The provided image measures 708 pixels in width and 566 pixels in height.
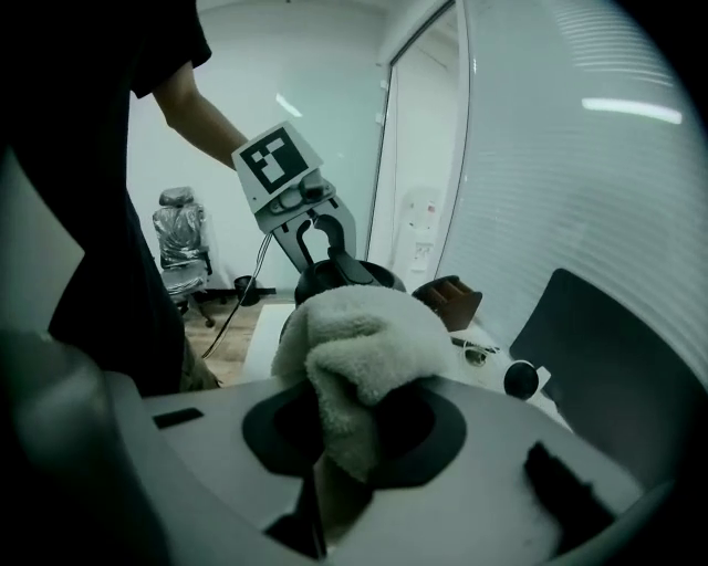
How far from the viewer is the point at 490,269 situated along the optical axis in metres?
0.407

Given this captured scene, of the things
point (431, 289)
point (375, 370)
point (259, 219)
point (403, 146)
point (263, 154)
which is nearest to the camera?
point (375, 370)

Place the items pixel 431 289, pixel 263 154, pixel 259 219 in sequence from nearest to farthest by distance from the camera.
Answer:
pixel 263 154
pixel 259 219
pixel 431 289

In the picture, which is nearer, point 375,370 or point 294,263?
point 375,370

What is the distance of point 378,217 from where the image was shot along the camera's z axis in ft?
5.234

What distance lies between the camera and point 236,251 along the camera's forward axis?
153.7 cm

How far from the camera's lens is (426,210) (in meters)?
1.621

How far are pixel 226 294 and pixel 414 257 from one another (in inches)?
89.13

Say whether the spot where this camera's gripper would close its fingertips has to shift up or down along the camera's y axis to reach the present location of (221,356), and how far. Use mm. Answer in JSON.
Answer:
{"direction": "down", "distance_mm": 557}

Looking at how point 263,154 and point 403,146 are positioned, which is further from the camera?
point 403,146

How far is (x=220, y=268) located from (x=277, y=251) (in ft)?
2.423

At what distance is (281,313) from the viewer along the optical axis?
16.15 inches

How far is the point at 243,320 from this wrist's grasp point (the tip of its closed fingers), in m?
1.833

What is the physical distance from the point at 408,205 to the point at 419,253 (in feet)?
1.786

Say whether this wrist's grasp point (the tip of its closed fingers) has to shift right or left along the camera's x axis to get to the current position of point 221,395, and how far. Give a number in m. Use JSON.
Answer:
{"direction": "left", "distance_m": 0.049}

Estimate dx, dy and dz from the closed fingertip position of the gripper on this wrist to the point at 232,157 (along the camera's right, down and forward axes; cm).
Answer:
(-10.9, -17.0, 0.6)

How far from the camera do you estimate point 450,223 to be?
0.544 m

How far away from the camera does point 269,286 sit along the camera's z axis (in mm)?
1776

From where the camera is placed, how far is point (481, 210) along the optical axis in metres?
0.419

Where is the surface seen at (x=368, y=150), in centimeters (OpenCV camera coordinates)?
(9.7, -111.4, 119.6)

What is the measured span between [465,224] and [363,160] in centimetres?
117.0

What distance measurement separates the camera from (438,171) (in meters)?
1.508

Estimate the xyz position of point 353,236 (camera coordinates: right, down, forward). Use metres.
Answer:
(-0.005, -0.062, 0.218)

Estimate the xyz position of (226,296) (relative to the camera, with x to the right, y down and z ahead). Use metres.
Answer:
(-1.593, 0.175, 1.720)

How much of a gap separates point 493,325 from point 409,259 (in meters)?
1.497

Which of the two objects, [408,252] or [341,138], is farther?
[408,252]

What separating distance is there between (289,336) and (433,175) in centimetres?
203.6
